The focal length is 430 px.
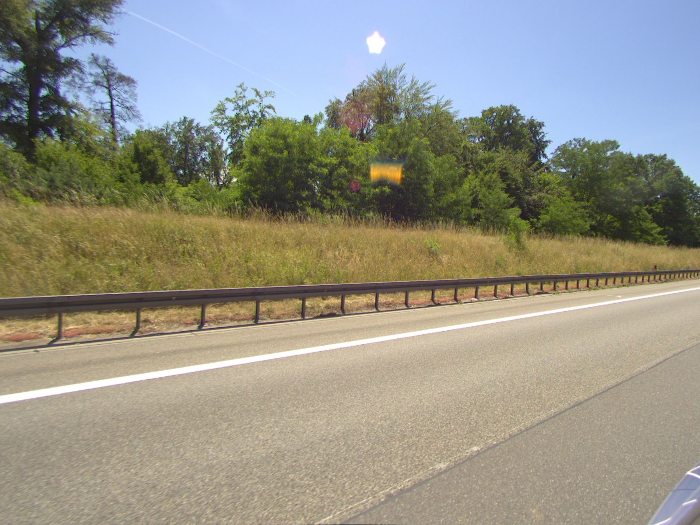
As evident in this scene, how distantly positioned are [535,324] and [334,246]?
8423 millimetres

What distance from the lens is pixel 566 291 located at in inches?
800

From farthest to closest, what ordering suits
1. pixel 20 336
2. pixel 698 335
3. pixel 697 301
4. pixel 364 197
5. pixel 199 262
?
pixel 364 197, pixel 697 301, pixel 199 262, pixel 698 335, pixel 20 336

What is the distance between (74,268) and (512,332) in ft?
32.5

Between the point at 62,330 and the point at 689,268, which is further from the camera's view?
the point at 689,268

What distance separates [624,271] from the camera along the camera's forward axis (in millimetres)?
26171

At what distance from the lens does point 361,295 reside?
1437 cm

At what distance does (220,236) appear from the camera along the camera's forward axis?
45.5ft

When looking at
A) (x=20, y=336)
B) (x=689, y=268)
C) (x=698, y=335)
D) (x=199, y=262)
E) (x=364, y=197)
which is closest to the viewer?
(x=20, y=336)

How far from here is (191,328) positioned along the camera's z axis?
366 inches

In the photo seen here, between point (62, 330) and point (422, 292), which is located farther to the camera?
point (422, 292)

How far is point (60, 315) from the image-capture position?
29.8 feet

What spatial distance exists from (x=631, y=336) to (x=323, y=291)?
276 inches

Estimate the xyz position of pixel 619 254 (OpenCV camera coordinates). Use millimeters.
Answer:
(20787, -573, 33387)

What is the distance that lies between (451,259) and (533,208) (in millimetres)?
35566

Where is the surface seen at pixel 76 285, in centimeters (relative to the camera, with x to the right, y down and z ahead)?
(-620, 50, 989)

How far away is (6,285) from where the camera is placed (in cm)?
903

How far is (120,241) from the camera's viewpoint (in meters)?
11.1

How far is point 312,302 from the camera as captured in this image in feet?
40.4

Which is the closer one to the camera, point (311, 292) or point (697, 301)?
point (311, 292)

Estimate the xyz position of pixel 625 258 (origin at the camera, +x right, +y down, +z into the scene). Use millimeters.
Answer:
(21431, -271, 33675)

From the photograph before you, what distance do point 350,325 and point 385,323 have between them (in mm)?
844

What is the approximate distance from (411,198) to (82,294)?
23286mm
